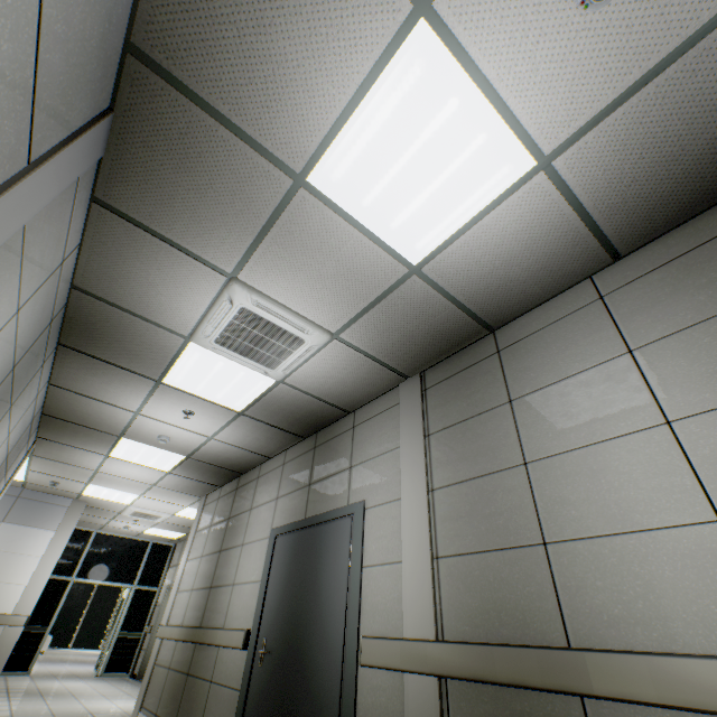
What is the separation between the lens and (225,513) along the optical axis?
6172mm

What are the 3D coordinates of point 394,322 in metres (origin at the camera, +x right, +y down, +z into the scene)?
(0.31, -0.31, 3.10)

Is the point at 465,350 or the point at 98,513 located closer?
the point at 465,350

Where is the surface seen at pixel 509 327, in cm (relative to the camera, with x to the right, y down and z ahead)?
(127, -26, 303)

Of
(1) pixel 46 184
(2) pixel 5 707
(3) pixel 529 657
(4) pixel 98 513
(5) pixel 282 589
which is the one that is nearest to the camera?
(1) pixel 46 184

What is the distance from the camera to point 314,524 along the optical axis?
398cm

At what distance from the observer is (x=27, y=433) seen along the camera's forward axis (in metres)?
4.68

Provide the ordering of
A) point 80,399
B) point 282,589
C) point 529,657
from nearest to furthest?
point 529,657 → point 282,589 → point 80,399

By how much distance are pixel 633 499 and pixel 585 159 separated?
1.86 meters

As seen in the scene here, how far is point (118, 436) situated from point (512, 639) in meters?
5.56

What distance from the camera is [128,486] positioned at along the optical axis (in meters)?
7.23

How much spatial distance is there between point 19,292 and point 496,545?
329 centimetres

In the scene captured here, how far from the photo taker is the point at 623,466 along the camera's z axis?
77.4 inches

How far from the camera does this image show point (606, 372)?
7.38 ft

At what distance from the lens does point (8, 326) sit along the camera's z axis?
2201 millimetres

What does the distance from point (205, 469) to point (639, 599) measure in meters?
6.08

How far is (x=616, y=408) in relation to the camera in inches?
83.3

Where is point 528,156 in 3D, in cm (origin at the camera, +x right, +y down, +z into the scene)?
(95, -113, 201)

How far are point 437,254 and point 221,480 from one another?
588cm

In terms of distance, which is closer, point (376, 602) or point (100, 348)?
point (376, 602)

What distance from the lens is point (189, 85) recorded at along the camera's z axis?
1838 millimetres

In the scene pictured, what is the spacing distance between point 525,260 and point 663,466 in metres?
1.48

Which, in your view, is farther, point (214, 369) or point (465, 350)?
point (214, 369)
